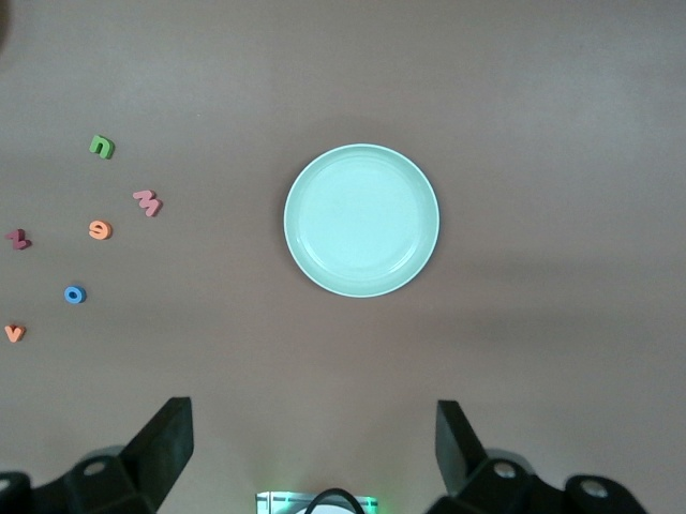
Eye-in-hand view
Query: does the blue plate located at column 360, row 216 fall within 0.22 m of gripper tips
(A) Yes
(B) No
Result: (B) No
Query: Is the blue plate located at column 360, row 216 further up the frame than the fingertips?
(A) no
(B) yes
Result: (B) yes
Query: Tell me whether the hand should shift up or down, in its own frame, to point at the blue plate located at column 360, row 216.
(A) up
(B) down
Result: (A) up
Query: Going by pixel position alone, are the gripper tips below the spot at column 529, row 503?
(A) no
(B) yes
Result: (A) no
